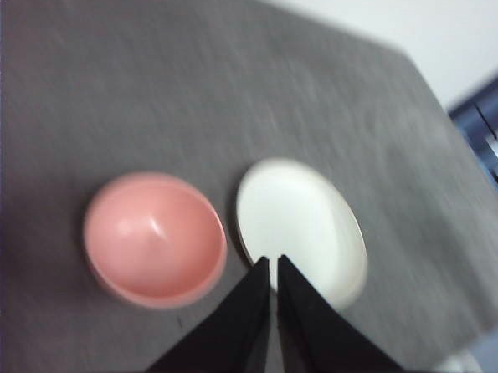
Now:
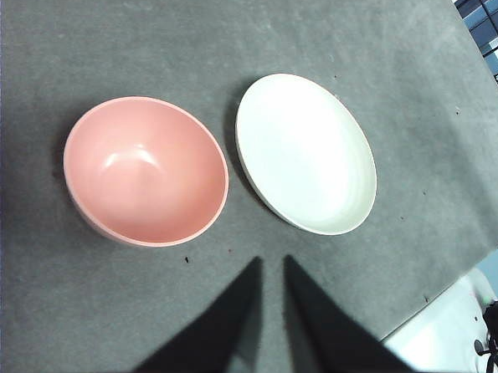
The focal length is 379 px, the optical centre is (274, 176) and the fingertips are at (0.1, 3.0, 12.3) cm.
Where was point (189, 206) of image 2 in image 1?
[188, 273]
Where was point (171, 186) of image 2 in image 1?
[174, 254]
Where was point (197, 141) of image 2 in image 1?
[201, 216]
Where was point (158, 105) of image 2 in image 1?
[171, 185]
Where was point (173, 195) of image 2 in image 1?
[175, 261]
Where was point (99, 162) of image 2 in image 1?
[114, 232]
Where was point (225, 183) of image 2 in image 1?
[222, 253]
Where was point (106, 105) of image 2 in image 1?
[128, 184]
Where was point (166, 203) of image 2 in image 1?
[169, 267]
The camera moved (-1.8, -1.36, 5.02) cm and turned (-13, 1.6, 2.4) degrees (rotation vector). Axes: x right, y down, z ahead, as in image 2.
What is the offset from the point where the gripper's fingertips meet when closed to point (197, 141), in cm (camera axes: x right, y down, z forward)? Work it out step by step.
Same point in image 1: (201, 216)
Lens distortion: small
Without the rotation = (201, 216) rotated by (13, -1.6, -2.4) degrees = (190, 133)
Shift in y = 133 − 141 = -8 px, too small to triangulate
Depth ≈ 33.9 cm
Right of the camera = (x − centre x) × depth / focal length = (197 − 274) × 33.9 / 379 = -6.9 cm
Down from the camera = (y − centre y) × depth / focal length = (141 − 176) × 33.9 / 379 = -3.1 cm
Offset = (right, down, depth) − fingertips = (-6.9, -3.1, 33.9) − (0.1, 3.0, 12.3) = (-7.0, -6.1, 21.6) cm
If I closed now, would that point be between the fingertips? no
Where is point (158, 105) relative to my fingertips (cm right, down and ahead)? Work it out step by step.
Same point in image 1: (171, 185)
Lens distortion: small
Without the rotation = (171, 185) rotated by (13, -1.6, -2.4) degrees = (156, 102)
Shift in y = 102 − 105 = -3 px, too small to triangulate
Depth ≈ 31.7 cm
Right of the camera = (x − centre x) × depth / focal length = (158 − 274) × 31.7 / 379 = -9.7 cm
Down from the camera = (y − centre y) × depth / focal length = (105 − 176) × 31.7 / 379 = -5.9 cm
Offset = (right, down, depth) − fingertips = (-9.7, -5.9, 31.7) − (0.1, 3.0, 12.3) = (-9.8, -8.9, 19.4) cm
If I closed now, would that point be between the fingertips? no
